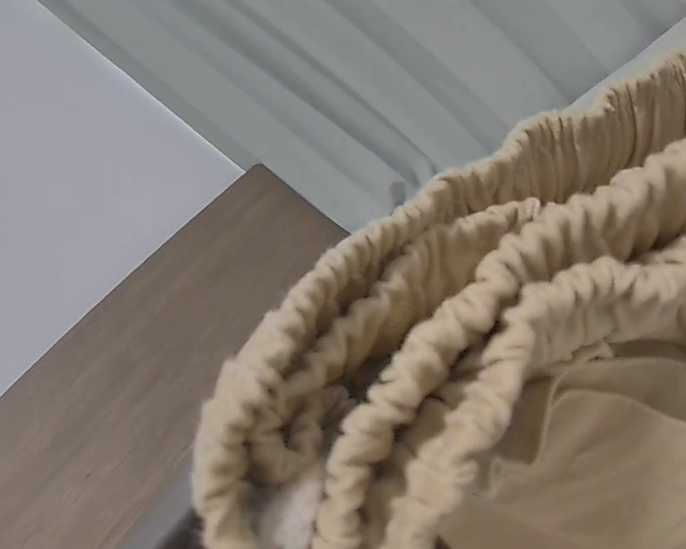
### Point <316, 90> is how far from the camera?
110.4 cm

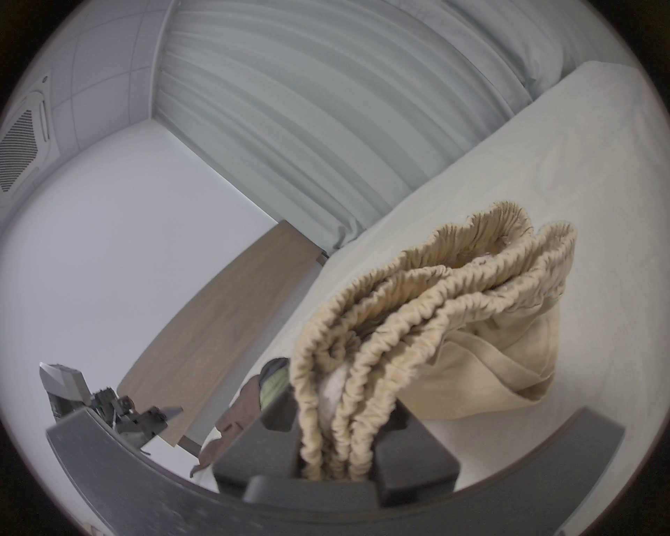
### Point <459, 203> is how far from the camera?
37.4 cm

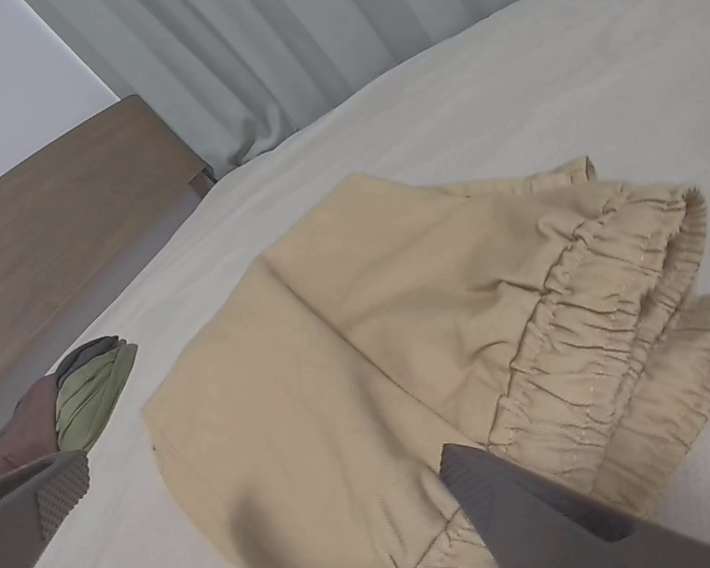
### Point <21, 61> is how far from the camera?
82.4 cm

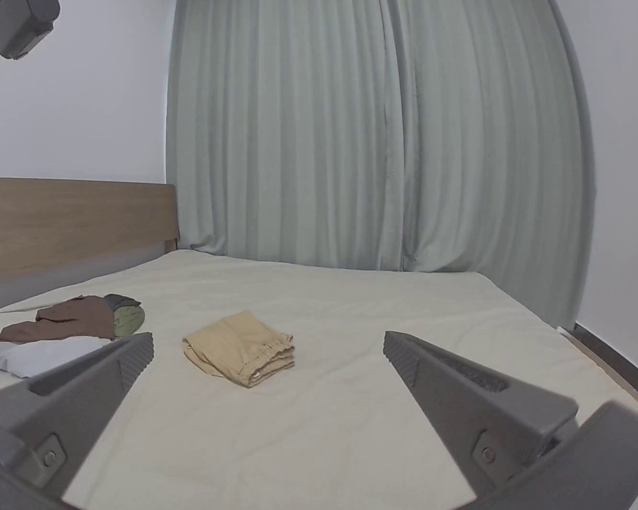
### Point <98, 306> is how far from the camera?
61.7 cm

